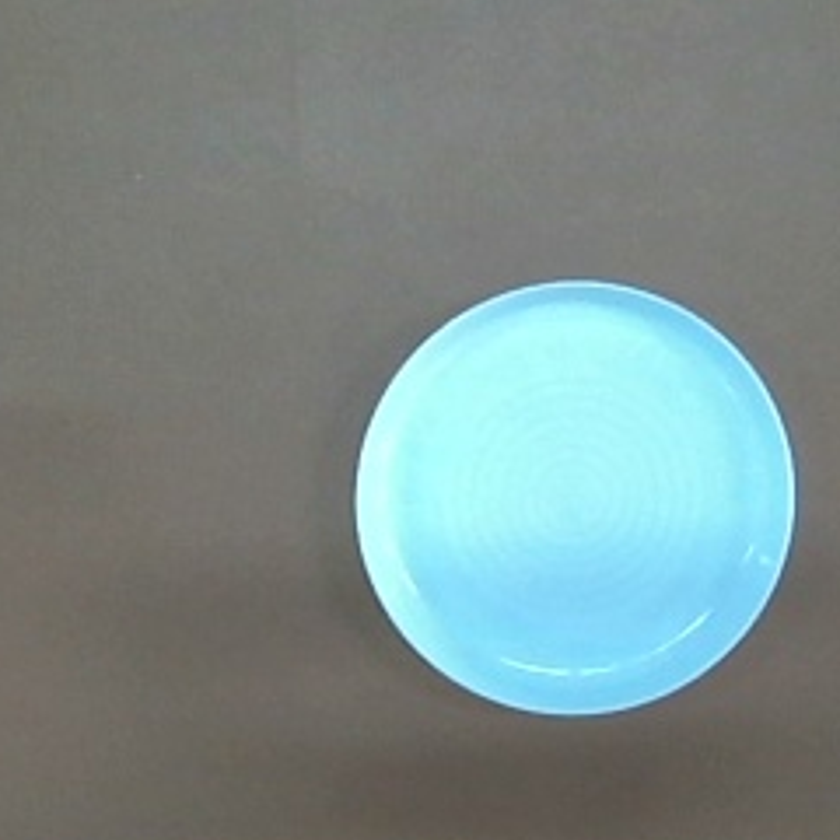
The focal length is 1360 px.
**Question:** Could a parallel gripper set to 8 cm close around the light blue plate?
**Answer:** Nope.

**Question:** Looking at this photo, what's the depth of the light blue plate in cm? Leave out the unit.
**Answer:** 58.6

